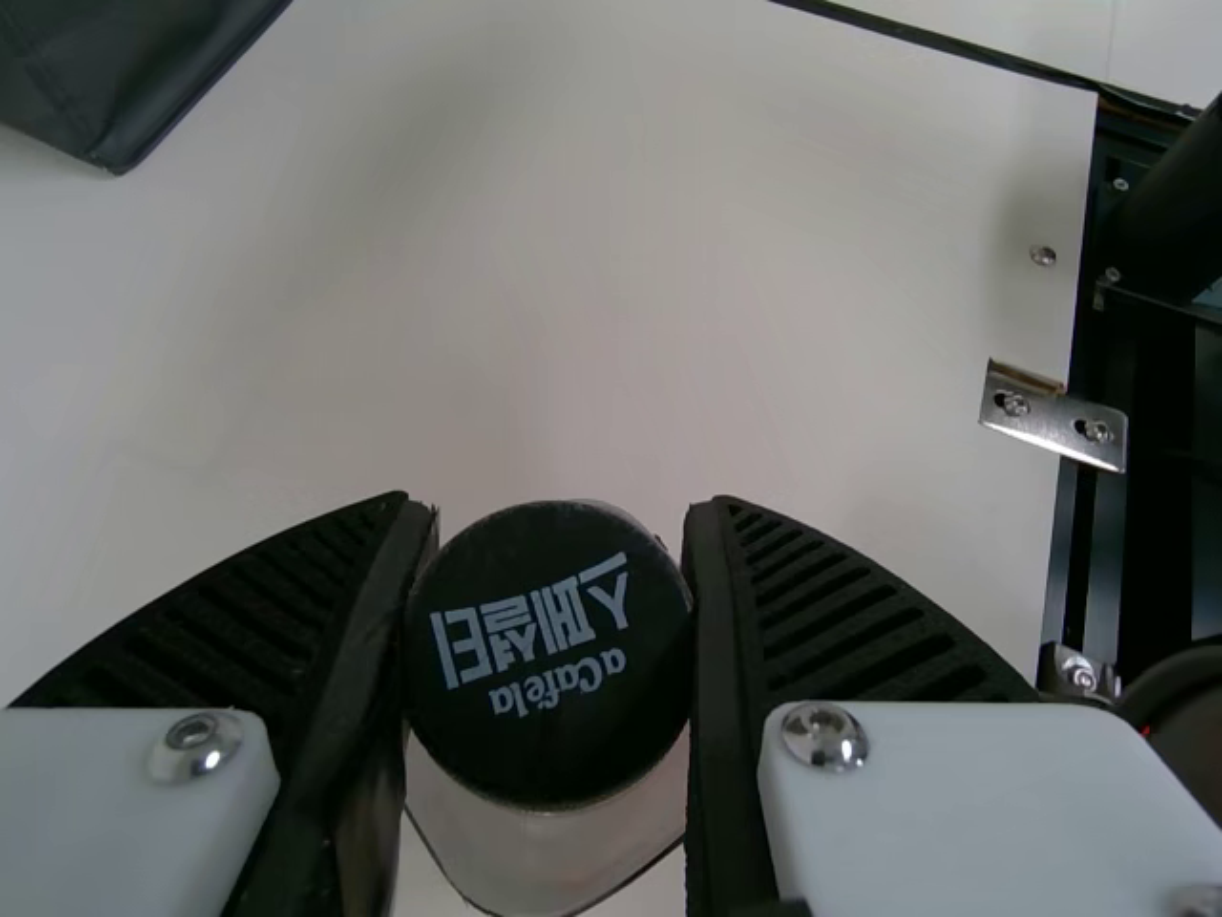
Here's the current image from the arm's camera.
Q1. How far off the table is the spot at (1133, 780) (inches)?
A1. around 9.0 inches

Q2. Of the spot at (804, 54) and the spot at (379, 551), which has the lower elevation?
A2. the spot at (804, 54)

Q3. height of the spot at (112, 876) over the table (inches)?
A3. around 8.9 inches

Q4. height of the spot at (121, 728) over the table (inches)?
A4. around 8.6 inches

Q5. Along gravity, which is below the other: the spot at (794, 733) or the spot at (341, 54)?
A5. the spot at (341, 54)

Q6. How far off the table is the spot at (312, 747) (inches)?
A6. around 8.4 inches

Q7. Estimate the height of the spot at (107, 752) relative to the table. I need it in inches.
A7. around 8.7 inches

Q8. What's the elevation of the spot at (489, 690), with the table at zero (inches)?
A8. around 7.7 inches

